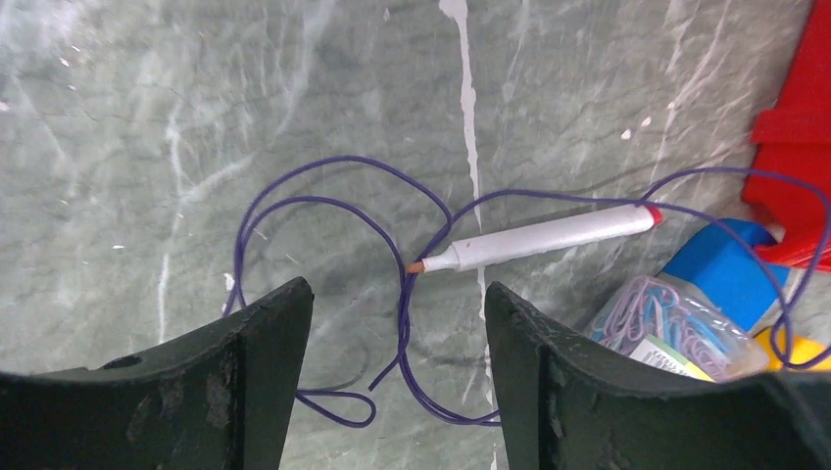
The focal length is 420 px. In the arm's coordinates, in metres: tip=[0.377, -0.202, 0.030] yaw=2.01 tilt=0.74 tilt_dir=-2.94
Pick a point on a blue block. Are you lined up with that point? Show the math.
Blue block: pixel (720, 269)
Where the gripper would land, going straight down: (387, 270)
Error right in the image ≈ 0.141 m
Error up in the image ≈ -0.001 m
Image right, in the arm's axes = (cos(yaw), sin(yaw)) = (cos(2.01), sin(2.01)) = (-0.425, 0.905)
Image up, in the arm's axes = (-sin(yaw), cos(yaw)) = (-0.905, -0.425)
Move = error right × image right + error up × image up = 0.141 × (-0.425, 0.905) + (-0.001) × (-0.905, -0.425) = (-0.059, 0.128) m
Goal = tip + move = (0.377, -0.202) + (-0.059, 0.128) = (0.318, -0.074) m
Length of the move = √((-0.059)² + 0.128²) = 0.141 m
Lined up (within 0.02 m)? 0.141 ≥ 0.02, so no
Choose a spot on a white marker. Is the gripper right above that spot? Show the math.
White marker: pixel (549, 238)
Where the gripper would land, going straight down: (387, 270)
Error right in the image ≈ 0.065 m
Error up in the image ≈ 0.014 m
Image right, in the arm's axes = (cos(yaw), sin(yaw)) = (cos(2.01), sin(2.01)) = (-0.425, 0.905)
Image up, in the arm's axes = (-sin(yaw), cos(yaw)) = (-0.905, -0.425)
Move = error right × image right + error up × image up = 0.065 × (-0.425, 0.905) + 0.014 × (-0.905, -0.425) = (-0.040, 0.053) m
Goal = tip + move = (0.377, -0.202) + (-0.040, 0.053) = (0.337, -0.149) m
Length of the move = √((-0.040)² + 0.053²) = 0.066 m
Lined up (within 0.02 m)? 0.066 ≥ 0.02, so no
